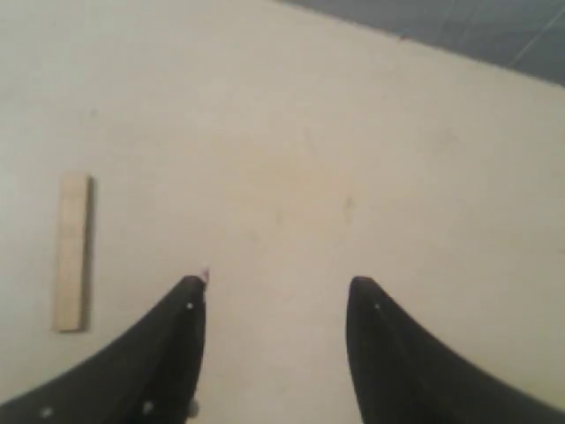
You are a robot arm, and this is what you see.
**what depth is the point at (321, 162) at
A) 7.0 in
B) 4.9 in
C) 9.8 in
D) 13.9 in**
D

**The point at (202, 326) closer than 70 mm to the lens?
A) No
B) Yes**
A

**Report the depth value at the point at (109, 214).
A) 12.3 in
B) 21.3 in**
A

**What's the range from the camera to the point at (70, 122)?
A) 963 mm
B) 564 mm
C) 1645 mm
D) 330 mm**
D

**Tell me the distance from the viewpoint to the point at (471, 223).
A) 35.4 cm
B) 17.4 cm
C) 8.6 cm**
A

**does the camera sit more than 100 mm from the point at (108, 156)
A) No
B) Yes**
B

